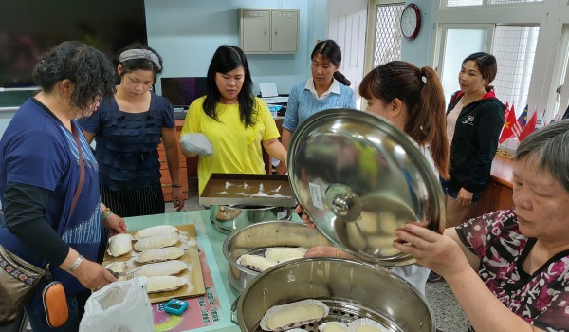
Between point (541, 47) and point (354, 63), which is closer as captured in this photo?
point (541, 47)

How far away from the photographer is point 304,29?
4578 millimetres

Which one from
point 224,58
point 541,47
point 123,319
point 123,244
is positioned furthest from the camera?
point 541,47

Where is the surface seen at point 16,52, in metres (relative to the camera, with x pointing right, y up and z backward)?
(-2.32, 0.98, -3.43)

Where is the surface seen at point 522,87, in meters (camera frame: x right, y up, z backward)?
(1.69, 0.56, -2.82)

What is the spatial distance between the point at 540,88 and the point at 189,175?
10.6 feet

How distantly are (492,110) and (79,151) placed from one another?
6.96 feet

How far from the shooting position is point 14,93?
11.7ft

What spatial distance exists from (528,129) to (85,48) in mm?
2583

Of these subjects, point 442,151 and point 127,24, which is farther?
point 127,24

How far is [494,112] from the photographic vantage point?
227 cm

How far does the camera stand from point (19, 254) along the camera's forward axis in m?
1.17

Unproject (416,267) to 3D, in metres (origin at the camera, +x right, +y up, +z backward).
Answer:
(0.36, -0.28, -1.08)

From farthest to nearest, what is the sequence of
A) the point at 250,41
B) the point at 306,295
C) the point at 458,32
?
1. the point at 250,41
2. the point at 458,32
3. the point at 306,295

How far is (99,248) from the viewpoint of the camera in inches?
55.5

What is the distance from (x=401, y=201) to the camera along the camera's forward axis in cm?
71

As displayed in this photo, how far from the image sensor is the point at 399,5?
385cm

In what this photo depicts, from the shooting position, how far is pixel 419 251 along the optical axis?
26.9 inches

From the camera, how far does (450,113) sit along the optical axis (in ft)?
8.57

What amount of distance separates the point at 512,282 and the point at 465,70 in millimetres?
1887

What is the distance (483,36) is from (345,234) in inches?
108

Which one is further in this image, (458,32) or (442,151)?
(458,32)

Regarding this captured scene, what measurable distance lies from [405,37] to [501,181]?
178 cm
